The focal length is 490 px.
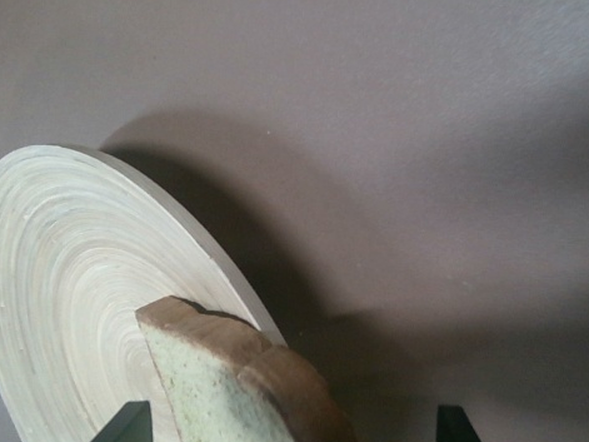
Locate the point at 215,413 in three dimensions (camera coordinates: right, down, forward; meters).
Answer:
(-0.031, 0.076, 0.191)

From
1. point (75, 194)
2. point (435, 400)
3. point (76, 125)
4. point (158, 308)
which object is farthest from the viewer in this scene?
point (76, 125)

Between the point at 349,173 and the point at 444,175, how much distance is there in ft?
0.13

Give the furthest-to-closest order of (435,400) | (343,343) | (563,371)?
(343,343) → (435,400) → (563,371)

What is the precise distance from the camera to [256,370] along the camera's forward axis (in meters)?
0.16

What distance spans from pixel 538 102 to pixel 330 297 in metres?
0.11

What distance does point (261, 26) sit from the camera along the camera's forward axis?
0.20 metres

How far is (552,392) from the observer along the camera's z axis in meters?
0.16

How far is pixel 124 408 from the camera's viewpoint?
0.14 meters

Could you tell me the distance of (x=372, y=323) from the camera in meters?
0.20

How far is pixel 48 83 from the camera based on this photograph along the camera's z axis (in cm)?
30.9

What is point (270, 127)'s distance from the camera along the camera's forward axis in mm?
209

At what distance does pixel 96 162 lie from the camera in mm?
220

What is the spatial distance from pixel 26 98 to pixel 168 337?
21.3 cm

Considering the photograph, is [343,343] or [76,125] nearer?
[343,343]

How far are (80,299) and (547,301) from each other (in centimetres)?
27.6

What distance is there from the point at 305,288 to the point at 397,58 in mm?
105

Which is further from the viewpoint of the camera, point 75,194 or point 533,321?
point 75,194

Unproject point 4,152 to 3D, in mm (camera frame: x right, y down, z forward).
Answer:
(-210, -49, 367)

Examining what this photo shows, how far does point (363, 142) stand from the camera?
0.18 m

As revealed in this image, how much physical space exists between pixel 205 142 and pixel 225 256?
70mm

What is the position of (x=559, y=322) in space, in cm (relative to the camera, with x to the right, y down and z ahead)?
(8.8, 3.4, 15.2)

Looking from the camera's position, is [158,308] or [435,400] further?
[158,308]
